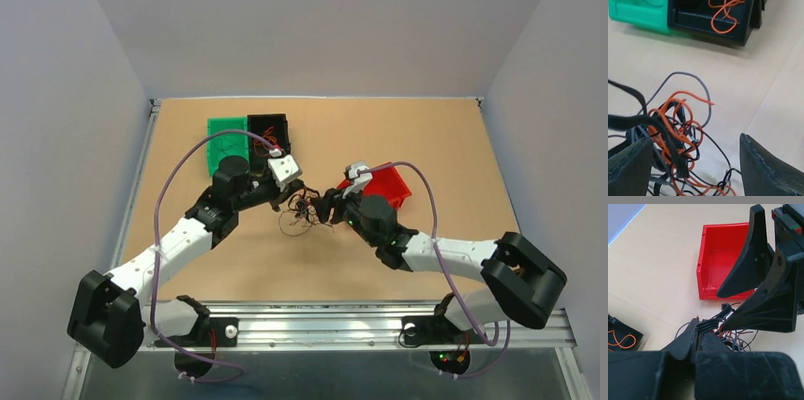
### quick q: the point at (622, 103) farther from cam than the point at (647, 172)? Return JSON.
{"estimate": true}

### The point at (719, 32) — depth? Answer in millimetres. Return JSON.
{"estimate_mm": 312}

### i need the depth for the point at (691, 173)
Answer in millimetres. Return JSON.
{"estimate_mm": 289}

